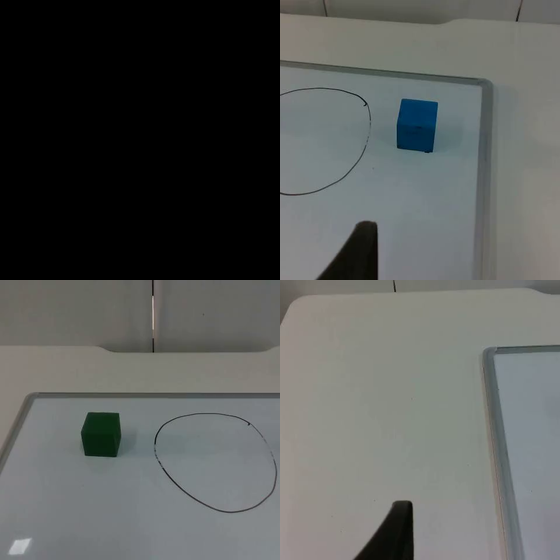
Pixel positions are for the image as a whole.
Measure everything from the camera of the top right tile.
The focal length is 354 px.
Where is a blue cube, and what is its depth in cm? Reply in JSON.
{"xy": [416, 124], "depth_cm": 43.9}
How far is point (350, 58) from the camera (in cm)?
63.2
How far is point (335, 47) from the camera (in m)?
0.655
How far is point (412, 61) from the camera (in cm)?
61.6
